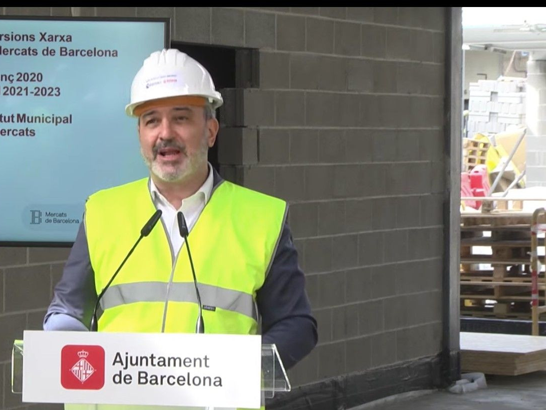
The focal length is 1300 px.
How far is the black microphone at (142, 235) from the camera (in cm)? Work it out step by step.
Edge pixels: (158, 210), (90, 329)
Actual size across the line of sight ≈ 36.0 cm
Size in the image = √((158 − 90)² + (329 − 210)²) = 137 px
Depth = focal length × actual size ÷ size in the image = 1300 × 36.0 ÷ 137 = 341.6 cm
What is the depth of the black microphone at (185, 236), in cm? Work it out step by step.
Edge pixels: (182, 211), (201, 333)
Actual size across the line of sight ≈ 32.0 cm
Size in the image = √((201 − 182)² + (333 − 211)²) = 123 px
Depth = focal length × actual size ÷ size in the image = 1300 × 32.0 ÷ 123 = 338.2 cm
